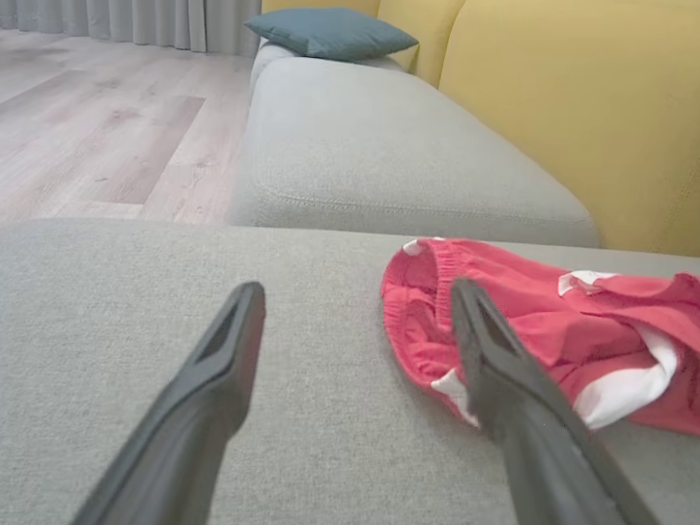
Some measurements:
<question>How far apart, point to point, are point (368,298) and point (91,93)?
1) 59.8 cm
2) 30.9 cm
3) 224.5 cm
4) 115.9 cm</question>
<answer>3</answer>
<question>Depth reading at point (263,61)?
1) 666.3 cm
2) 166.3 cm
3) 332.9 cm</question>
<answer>2</answer>
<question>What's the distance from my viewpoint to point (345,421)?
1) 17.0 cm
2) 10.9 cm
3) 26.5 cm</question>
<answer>3</answer>
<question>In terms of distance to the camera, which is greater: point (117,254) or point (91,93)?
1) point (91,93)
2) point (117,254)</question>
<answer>1</answer>
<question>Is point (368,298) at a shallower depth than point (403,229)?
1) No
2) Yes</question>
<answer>2</answer>
